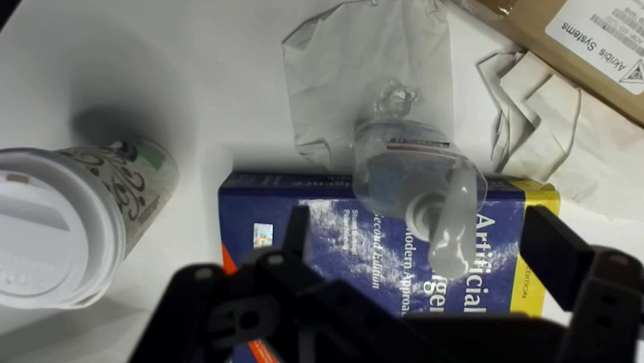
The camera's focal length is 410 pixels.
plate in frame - 0
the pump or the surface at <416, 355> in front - The surface at <416, 355>
